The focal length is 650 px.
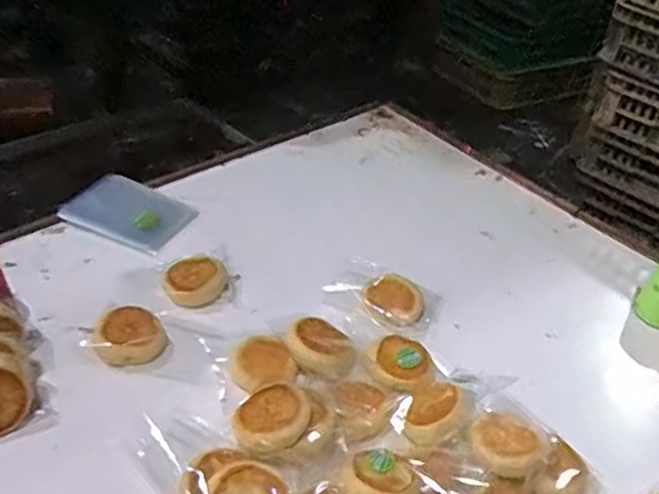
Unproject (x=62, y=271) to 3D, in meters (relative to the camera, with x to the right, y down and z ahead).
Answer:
(-0.427, 0.038, 1.066)

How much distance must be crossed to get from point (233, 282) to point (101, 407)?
280mm

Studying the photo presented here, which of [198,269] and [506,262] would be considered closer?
[198,269]

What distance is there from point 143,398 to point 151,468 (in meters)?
0.103

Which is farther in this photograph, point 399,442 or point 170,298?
point 170,298

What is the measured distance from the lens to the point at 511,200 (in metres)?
1.313

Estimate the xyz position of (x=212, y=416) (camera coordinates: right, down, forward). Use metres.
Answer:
(-0.154, 0.224, 0.869)

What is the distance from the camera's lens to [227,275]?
3.443 ft

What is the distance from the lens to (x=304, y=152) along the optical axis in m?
1.426

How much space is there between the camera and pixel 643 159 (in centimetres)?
153.5

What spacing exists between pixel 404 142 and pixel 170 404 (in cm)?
81.8

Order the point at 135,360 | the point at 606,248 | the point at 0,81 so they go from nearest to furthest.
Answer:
1. the point at 135,360
2. the point at 606,248
3. the point at 0,81

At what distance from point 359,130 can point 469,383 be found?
0.790 meters

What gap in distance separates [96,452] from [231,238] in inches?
17.80

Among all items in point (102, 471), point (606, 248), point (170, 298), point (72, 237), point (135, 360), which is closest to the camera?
point (102, 471)

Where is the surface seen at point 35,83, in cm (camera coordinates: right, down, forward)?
(-68.6, -38.2, 155.3)

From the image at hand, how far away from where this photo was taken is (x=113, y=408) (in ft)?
2.876

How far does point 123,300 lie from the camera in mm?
1010

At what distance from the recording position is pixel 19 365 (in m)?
0.849

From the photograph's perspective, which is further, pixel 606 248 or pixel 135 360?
pixel 606 248

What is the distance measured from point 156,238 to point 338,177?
39.5cm

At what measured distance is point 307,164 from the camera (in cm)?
137.4

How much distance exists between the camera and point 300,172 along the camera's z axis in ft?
4.383
